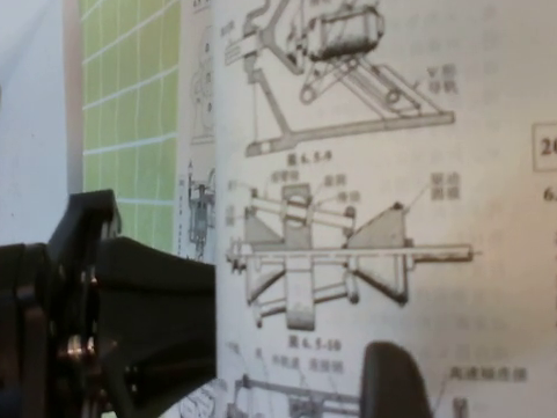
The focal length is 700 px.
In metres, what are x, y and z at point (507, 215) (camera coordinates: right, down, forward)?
(0.045, 0.001, 0.143)

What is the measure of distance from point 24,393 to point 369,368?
0.492ft

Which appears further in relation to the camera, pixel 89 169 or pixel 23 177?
pixel 23 177

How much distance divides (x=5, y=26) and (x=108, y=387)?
1.815 ft

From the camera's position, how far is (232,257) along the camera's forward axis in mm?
184

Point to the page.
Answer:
(394, 146)

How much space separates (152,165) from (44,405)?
0.716ft

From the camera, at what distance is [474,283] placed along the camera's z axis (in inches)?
5.69

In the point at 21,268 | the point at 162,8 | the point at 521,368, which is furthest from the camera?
the point at 162,8

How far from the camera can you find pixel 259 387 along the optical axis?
0.171 meters

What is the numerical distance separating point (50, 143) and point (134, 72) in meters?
0.323

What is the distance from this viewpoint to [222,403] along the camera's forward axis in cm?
18.2

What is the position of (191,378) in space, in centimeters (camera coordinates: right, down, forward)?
(-3.2, 6.3, 25.9)

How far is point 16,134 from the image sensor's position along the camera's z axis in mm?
909

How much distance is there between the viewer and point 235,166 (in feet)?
0.580

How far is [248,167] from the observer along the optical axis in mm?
174

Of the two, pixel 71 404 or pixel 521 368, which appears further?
pixel 71 404

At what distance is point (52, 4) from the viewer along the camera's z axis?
0.637 m
